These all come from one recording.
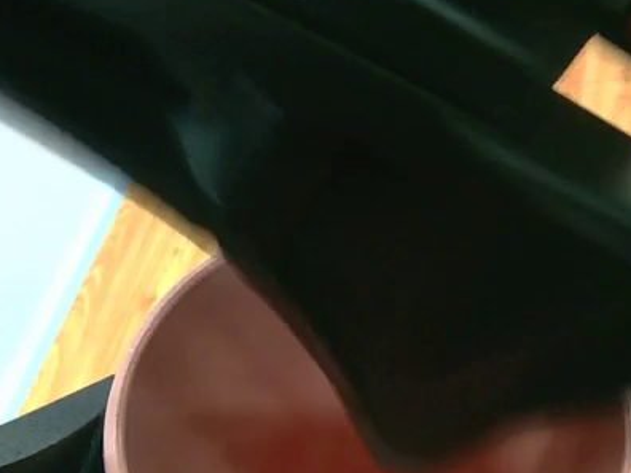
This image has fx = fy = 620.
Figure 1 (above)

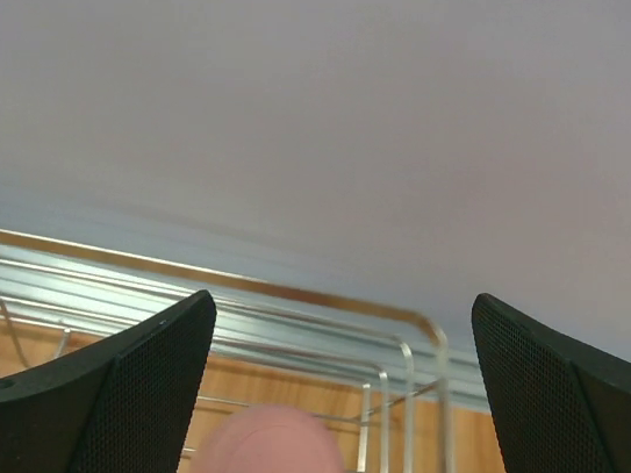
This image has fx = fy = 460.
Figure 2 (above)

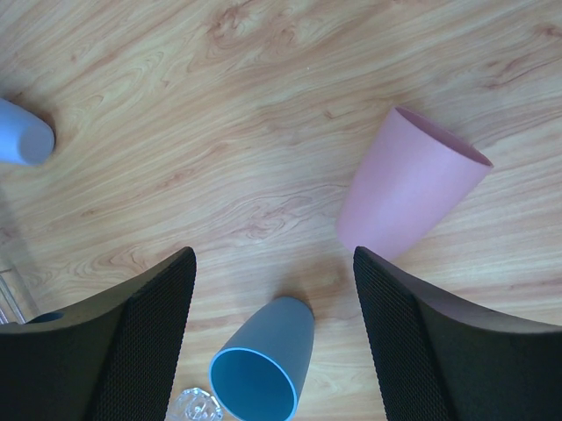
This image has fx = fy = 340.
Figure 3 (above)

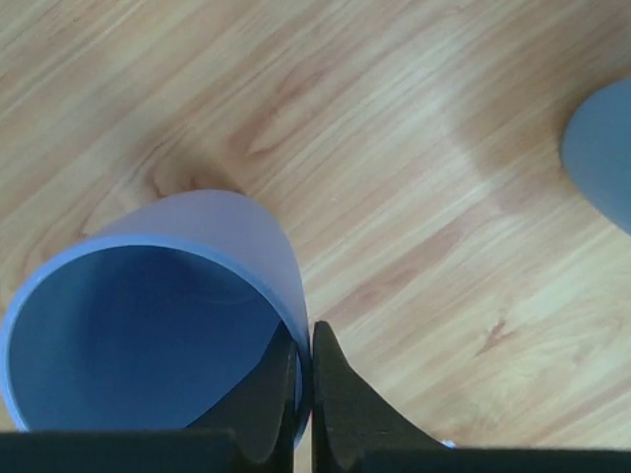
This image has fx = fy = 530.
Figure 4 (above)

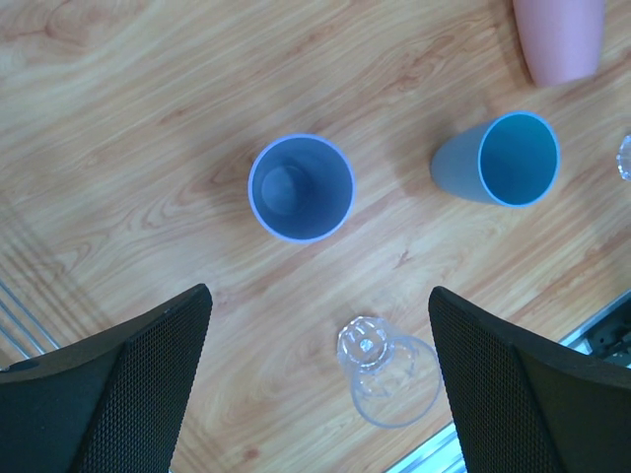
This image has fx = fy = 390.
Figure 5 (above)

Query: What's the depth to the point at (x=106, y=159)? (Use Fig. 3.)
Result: 15.6 inches
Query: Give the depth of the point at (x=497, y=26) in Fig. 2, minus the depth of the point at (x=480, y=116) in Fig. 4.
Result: -2.8 inches
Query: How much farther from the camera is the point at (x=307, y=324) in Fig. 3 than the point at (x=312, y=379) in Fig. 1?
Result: 7.8 inches
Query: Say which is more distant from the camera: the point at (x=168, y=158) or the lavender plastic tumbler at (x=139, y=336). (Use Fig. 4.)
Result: the point at (x=168, y=158)
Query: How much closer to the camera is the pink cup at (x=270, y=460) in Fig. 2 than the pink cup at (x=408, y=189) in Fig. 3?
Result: 2.1 inches
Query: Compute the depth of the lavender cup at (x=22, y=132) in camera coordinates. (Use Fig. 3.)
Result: 14.5 inches
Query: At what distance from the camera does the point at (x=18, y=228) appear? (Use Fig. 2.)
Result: 14.0 inches
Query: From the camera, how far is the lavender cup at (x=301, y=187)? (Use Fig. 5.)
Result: 14.9 inches
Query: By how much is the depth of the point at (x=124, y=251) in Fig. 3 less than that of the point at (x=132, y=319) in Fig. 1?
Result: 7.5 inches
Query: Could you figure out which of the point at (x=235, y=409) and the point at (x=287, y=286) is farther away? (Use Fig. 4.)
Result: the point at (x=287, y=286)
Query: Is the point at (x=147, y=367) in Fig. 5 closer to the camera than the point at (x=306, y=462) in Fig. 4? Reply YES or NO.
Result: NO
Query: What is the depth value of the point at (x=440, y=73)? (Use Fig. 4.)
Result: 9.1 inches
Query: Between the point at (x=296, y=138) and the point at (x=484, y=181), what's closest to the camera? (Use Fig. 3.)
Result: the point at (x=484, y=181)
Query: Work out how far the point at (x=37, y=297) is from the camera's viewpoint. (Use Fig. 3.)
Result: 20.5 inches
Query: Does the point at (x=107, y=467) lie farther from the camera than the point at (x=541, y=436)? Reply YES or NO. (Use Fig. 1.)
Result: NO
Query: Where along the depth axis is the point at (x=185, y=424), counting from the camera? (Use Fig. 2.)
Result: 5.0 inches
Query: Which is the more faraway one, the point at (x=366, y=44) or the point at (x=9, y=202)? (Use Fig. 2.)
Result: the point at (x=9, y=202)
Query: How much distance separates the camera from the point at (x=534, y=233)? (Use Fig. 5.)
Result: 17.6 inches
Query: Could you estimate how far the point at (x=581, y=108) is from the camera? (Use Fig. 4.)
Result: 9.2 inches
